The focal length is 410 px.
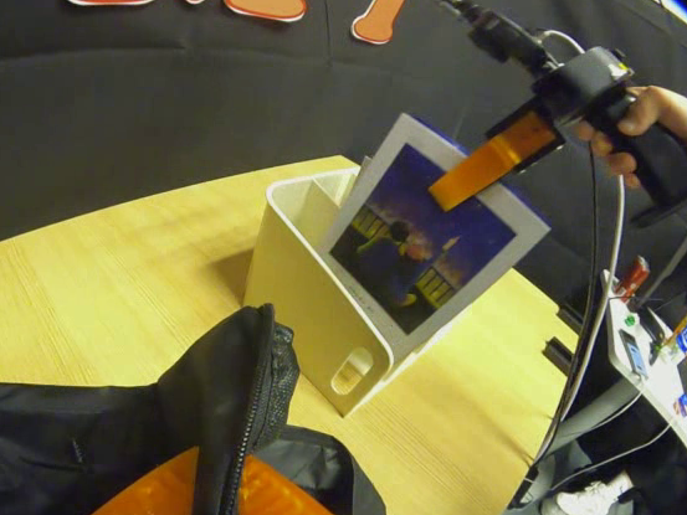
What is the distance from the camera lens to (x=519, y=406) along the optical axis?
583mm

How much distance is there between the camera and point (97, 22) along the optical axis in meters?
0.336

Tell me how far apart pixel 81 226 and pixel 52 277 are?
13.6cm

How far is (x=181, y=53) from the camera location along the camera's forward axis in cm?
47.1

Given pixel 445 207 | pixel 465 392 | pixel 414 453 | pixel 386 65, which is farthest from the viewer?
pixel 386 65

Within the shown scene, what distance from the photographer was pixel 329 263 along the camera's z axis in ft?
1.444

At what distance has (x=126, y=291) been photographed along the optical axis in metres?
0.476

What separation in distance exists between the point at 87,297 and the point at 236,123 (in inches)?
17.31

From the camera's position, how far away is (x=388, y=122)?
1083mm

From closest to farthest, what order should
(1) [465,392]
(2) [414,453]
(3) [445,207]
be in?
1. (3) [445,207]
2. (2) [414,453]
3. (1) [465,392]

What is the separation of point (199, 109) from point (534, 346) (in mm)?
788

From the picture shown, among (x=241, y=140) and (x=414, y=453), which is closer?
(x=414, y=453)

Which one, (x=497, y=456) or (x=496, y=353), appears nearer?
(x=497, y=456)

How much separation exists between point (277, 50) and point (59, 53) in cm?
36.6

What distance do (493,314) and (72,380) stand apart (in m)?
0.730

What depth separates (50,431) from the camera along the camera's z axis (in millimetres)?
237

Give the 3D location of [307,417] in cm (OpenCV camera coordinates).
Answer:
(-3.3, 20.9, 42.8)

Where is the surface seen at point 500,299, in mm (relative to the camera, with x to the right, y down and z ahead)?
(342, 88, 807)

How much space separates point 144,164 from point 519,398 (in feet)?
2.524

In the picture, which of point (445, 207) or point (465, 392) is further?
point (465, 392)

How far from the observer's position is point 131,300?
46.6cm

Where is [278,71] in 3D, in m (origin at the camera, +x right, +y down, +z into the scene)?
(-0.086, -0.384, 0.646)

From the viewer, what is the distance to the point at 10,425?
0.221 meters
